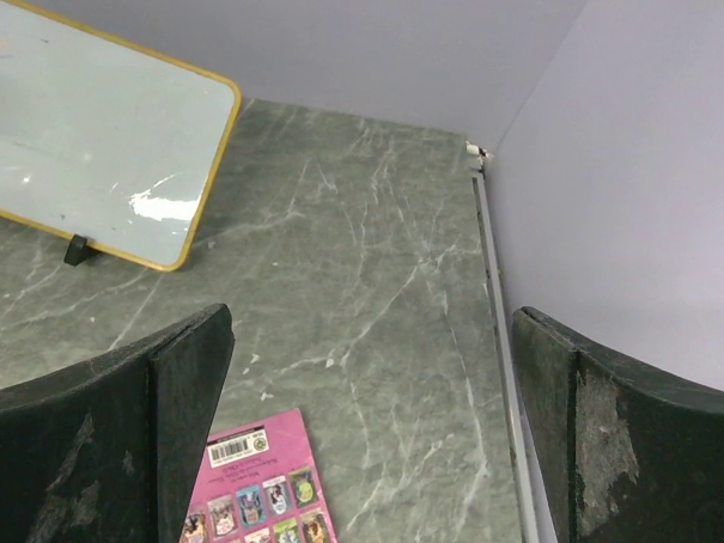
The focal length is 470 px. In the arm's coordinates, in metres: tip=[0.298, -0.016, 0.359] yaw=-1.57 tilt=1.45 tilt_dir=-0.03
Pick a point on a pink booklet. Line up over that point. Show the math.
Pink booklet: pixel (256, 496)
Spot straight below the gripper: (305, 467)
Offset right in the picture: about -0.041 m
Offset up in the picture: about -0.026 m
Picture right, in the arm's axes = (cos(yaw), sin(yaw)) = (cos(-1.57), sin(-1.57)) = (0.001, -1.000)
Picture up, in the arm's axes = (-sin(yaw), cos(yaw)) = (1.000, 0.001)
Move = offset right * picture right + offset up * picture up = -0.041 * (0.001, -1.000) + (-0.026) * (1.000, 0.001) = (-0.026, 0.041) m
Goal = tip + move = (0.298, -0.016) + (-0.026, 0.041) = (0.272, 0.025) m
Length of the move = sqrt((-0.026)^2 + 0.041^2) = 0.049 m
Lined up already (within 0.02 m)? 0.049 >= 0.02, so no
